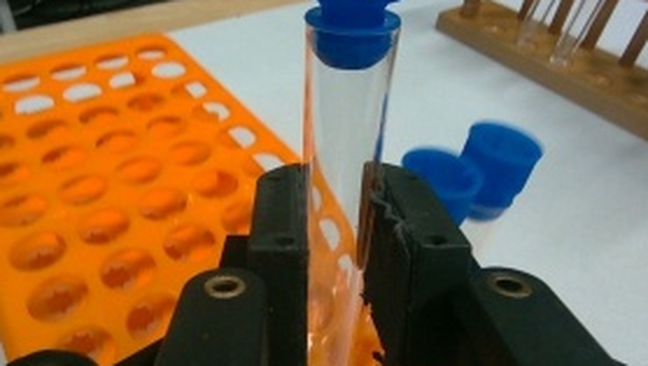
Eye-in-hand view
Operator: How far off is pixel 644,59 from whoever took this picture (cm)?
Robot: 43.4 centimetres.
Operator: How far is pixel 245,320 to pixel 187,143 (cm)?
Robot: 16.3 centimetres.
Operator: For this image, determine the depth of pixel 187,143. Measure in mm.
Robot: 216 millimetres.
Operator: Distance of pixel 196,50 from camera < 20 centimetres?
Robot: No.
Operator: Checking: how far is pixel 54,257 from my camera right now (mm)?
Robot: 164 millimetres.
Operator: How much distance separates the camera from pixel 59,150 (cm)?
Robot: 20.4 centimetres.
